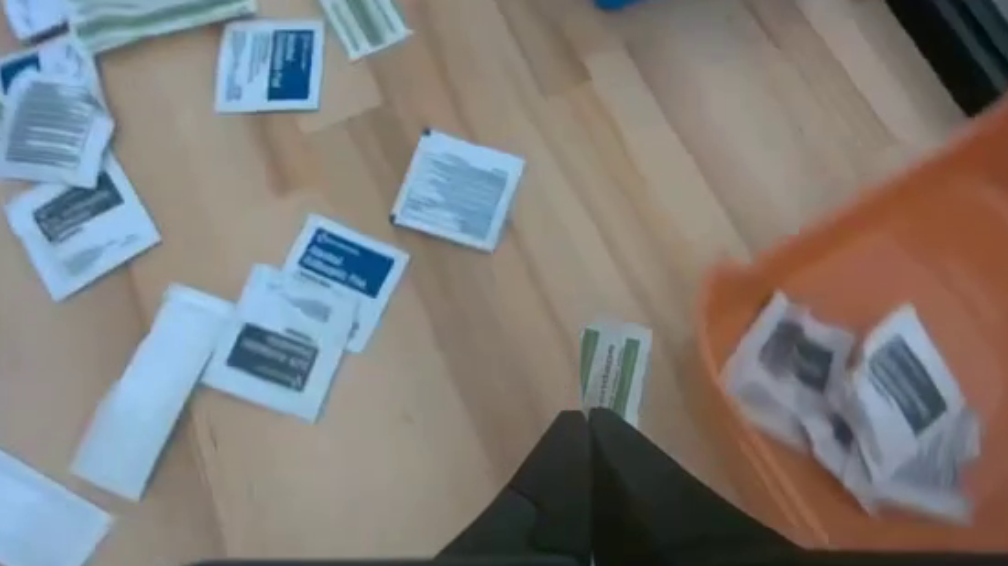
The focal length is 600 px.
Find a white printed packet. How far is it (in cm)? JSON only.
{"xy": [459, 189], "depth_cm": 27.1}
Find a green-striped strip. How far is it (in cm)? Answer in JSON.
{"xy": [631, 354], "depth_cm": 14.9}
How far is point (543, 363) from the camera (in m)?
0.254
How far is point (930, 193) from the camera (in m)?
0.261
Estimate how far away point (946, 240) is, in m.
0.262
